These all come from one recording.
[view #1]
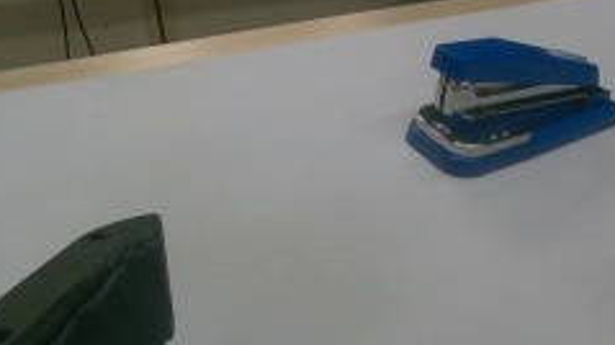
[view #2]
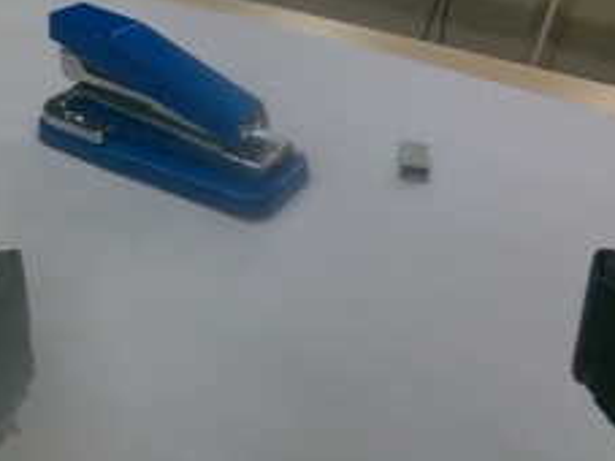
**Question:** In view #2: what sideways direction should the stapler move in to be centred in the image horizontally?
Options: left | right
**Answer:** right

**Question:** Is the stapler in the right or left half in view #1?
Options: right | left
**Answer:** right

